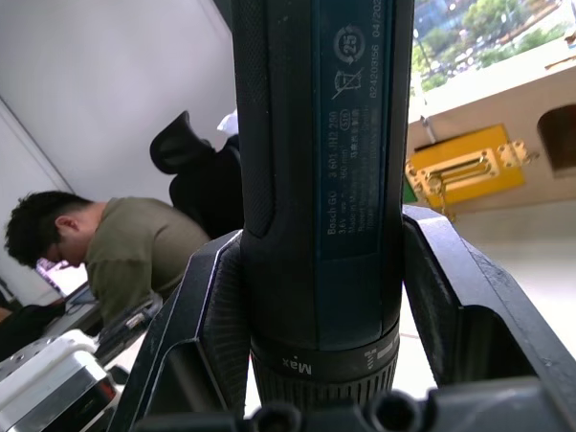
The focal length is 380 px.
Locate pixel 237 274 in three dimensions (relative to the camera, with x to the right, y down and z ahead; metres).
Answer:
(-0.011, 0.013, 0.081)

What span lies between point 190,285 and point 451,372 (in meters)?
0.048

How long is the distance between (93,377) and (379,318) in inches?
4.96

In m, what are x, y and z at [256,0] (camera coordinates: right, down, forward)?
(-0.005, -0.035, 0.060)

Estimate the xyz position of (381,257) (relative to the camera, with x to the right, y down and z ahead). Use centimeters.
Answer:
(1.8, 0.8, 7.4)

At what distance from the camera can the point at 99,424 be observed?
16.1 cm

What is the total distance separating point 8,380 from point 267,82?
0.157 metres

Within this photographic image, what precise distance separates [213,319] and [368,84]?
0.155ft

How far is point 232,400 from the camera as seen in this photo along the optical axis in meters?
0.067

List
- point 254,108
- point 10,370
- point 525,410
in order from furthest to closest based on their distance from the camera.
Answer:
1. point 10,370
2. point 254,108
3. point 525,410

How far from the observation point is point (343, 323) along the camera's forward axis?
77mm

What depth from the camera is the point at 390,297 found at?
80 mm

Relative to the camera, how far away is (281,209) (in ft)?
0.224

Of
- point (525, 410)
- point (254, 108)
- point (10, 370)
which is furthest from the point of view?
point (10, 370)

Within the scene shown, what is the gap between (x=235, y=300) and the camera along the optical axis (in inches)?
3.05

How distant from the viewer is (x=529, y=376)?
0.170 feet

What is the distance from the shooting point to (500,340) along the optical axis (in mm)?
57

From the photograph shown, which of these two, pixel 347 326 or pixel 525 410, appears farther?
pixel 347 326

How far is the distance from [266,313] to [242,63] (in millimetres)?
49

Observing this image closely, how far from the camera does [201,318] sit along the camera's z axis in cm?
6.3

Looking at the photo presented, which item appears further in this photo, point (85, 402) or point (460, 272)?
point (85, 402)

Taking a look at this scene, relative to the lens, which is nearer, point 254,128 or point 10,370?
point 254,128

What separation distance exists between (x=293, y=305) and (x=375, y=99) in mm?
42
